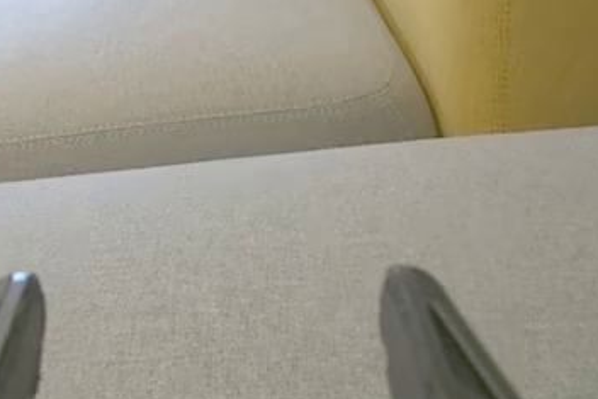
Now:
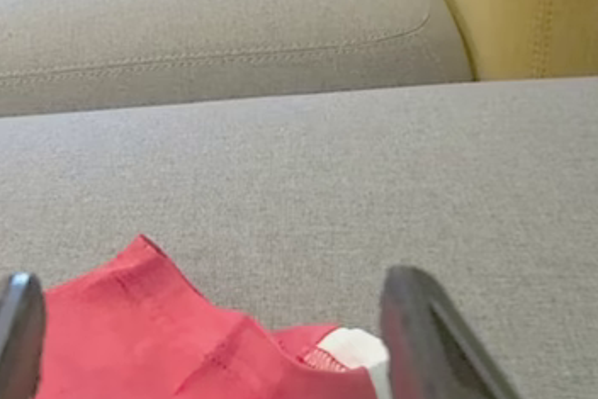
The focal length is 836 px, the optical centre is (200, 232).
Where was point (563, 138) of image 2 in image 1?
[514, 189]
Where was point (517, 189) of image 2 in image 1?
[469, 238]
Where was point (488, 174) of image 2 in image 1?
[441, 225]
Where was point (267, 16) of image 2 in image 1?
[235, 81]
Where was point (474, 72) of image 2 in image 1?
[438, 128]
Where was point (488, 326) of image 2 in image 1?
hidden
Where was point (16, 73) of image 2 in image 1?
out of view
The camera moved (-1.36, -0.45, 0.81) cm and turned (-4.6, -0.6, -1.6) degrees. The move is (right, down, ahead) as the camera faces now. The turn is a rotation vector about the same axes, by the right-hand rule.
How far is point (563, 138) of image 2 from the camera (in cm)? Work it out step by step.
In image 1: (514, 189)
Lens distortion: small
With the camera's turn undone = (514, 189) rotated by (4.6, 0.6, 1.6) degrees = (528, 130)
Shift in x = 528 − 563 = -35 px
Pixels from centre = 528 − 200 = 328 px
Depth = (focal length × move right − pixels from centre × move ahead) ÷ shift = (836 × (-1.36) − 328 × 0.81) ÷ (-35) = (-1136.96 − 265.68) ÷ (-35) = -1402.64 ÷ (-35) = 40.1 cm
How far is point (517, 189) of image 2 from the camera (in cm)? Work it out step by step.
In image 1: (469, 238)
Lens distortion: small
With the camera's turn undone = (469, 238) rotated by (4.6, 0.6, 1.6) degrees = (480, 178)
Shift in x = 480 − 517 = -37 px
Pixels from centre = 480 − 200 = 280 px
Depth = (focal length × move right − pixels from centre × move ahead) ÷ shift = (836 × (-1.36) − 280 × 0.81) ÷ (-37) = (-1136.96 − 226.8) ÷ (-37) = -1363.76 ÷ (-37) = 36.9 cm
